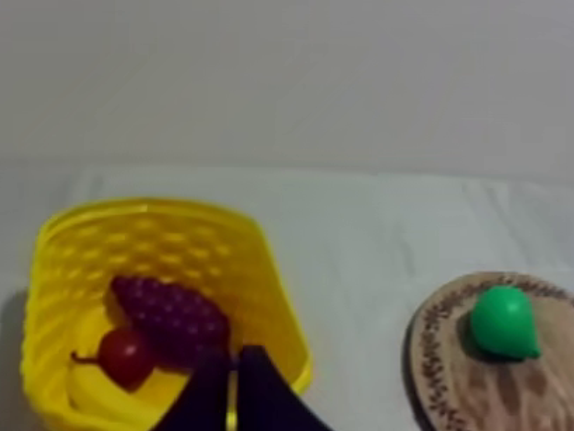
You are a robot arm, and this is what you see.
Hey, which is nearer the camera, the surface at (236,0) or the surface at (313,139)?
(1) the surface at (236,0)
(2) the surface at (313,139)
(1)
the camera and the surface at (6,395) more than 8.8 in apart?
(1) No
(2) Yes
(2)
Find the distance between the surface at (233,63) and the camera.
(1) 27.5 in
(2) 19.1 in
(1)
